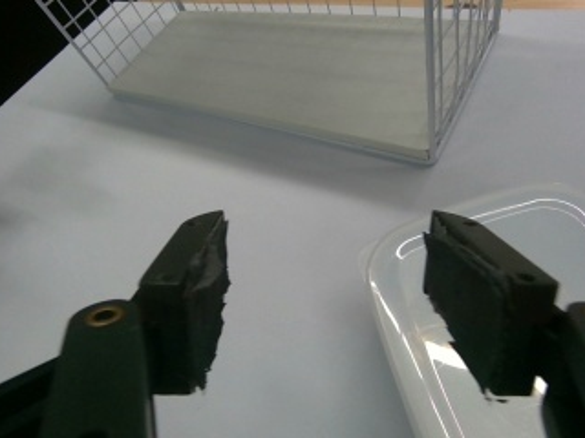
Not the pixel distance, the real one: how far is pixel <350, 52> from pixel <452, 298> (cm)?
33.3 centimetres
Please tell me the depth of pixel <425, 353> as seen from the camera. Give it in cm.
22.6 centimetres
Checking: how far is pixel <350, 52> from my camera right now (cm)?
37.1 centimetres
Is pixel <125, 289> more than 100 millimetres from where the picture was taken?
Yes
